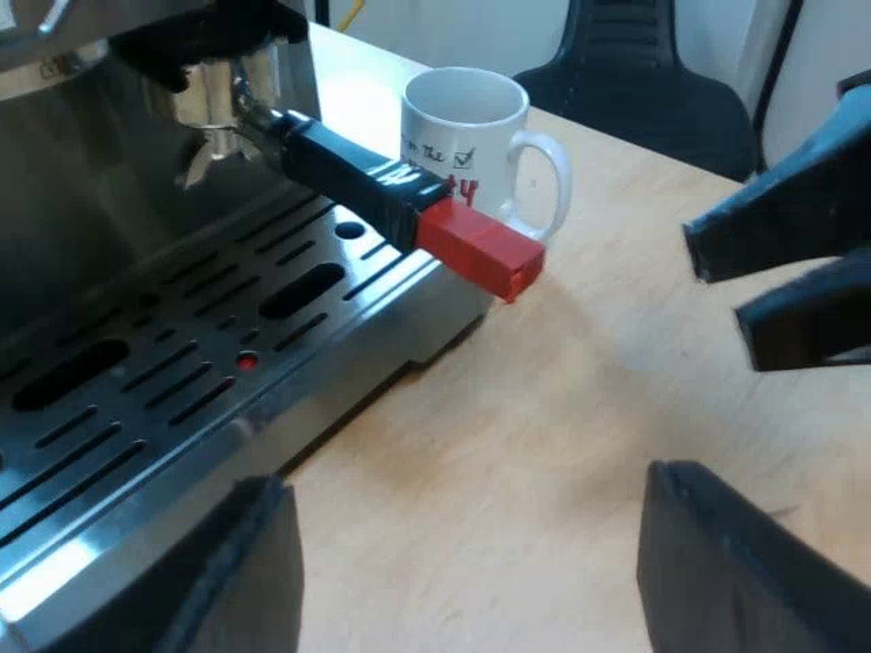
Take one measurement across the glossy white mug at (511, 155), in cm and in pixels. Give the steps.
True span ~ 12.4 cm
Endpoints: (405, 91), (570, 190)
Span in the image = sqrt((570 - 405)**2 + (190 - 91)**2) = 192 px
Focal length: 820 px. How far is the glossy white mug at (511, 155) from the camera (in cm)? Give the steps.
Depth = focal length * true span / span in the image = 820 * 12.4 / 192 = 53.0 cm
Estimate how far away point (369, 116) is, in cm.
68.9
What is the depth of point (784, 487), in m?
0.424
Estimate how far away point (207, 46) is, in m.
0.322
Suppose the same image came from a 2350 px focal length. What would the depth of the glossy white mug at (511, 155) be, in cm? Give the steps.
Depth = focal length * true span / span in the image = 2350 * 12.4 / 192 = 151.8 cm
